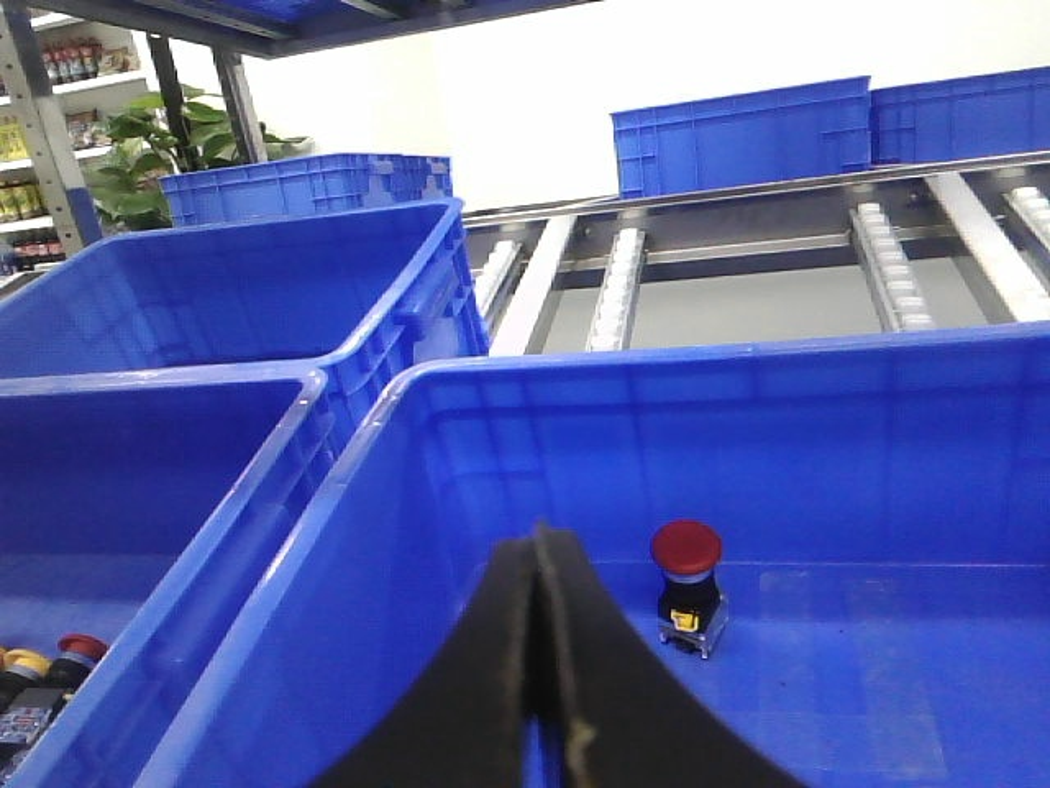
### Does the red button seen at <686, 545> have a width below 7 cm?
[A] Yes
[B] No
[A] Yes

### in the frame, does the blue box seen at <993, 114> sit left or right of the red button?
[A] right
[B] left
[A] right

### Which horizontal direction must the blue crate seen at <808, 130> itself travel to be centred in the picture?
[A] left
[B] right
[A] left

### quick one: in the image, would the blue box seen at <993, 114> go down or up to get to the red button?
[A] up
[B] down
[B] down

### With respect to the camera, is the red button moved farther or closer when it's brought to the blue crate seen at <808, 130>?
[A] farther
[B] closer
[A] farther

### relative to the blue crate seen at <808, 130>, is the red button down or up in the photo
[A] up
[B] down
[B] down

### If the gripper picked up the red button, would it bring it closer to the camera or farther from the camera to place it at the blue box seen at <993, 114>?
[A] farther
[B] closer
[A] farther

